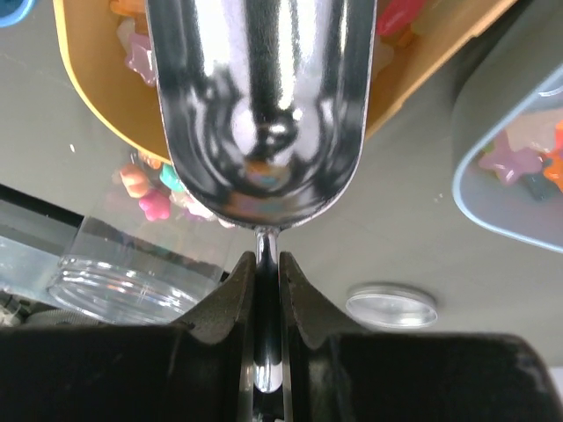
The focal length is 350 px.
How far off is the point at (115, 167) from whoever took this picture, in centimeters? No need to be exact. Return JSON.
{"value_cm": 25}
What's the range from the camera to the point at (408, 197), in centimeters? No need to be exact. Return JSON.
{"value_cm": 20}
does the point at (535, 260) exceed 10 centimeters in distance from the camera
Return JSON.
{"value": true}
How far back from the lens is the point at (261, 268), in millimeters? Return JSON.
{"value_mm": 115}
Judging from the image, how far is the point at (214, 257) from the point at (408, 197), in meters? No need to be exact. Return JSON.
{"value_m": 0.13}
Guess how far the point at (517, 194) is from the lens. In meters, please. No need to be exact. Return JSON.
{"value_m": 0.15}
